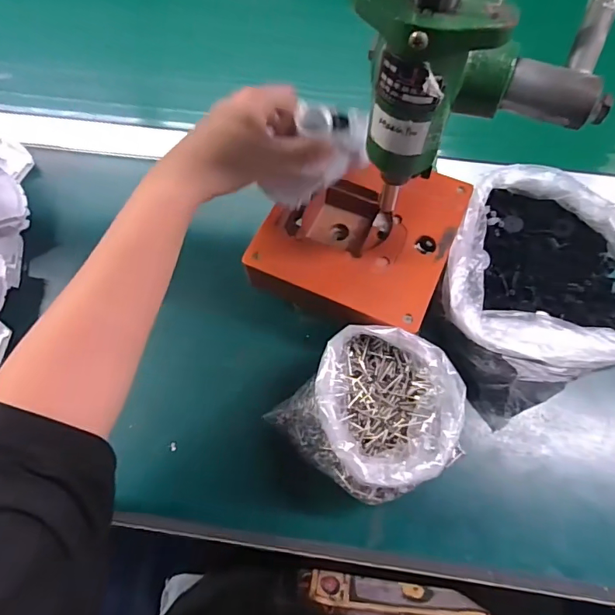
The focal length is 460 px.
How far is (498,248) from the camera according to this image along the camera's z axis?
421 mm

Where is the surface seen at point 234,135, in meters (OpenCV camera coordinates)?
(-0.047, -0.114, 0.300)

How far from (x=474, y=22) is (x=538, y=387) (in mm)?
280

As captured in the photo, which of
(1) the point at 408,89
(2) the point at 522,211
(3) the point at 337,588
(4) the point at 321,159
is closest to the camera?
(1) the point at 408,89

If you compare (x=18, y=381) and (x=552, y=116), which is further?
(x=18, y=381)

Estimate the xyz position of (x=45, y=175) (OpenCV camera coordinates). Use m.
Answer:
(-0.286, -0.146, 0.509)

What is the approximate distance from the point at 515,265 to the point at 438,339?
0.348ft

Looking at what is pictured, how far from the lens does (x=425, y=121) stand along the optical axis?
9.48 inches

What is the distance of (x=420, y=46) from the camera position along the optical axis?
0.649 ft

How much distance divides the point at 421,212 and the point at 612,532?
0.938 feet

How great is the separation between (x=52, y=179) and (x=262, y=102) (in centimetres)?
32.0

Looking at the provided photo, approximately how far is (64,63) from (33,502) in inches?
25.10

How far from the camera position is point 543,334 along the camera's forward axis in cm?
35.9

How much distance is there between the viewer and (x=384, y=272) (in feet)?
1.198

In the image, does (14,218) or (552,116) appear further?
(14,218)

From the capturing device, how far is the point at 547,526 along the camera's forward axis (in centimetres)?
35.5

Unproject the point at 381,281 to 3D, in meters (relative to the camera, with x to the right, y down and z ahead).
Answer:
(0.060, -0.021, 0.363)

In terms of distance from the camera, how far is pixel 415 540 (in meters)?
0.354

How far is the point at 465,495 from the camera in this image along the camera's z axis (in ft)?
1.194

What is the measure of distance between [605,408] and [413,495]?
7.16 inches

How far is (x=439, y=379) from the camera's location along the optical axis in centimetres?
34.2

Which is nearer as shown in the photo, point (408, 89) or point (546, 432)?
point (408, 89)

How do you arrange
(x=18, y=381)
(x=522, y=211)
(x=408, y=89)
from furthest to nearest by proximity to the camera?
(x=522, y=211) > (x=18, y=381) > (x=408, y=89)
